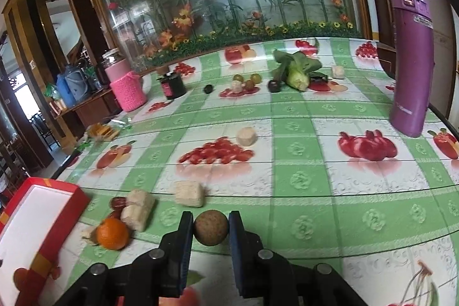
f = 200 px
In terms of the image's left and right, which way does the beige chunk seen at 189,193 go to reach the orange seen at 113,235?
left
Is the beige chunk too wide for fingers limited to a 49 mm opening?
no
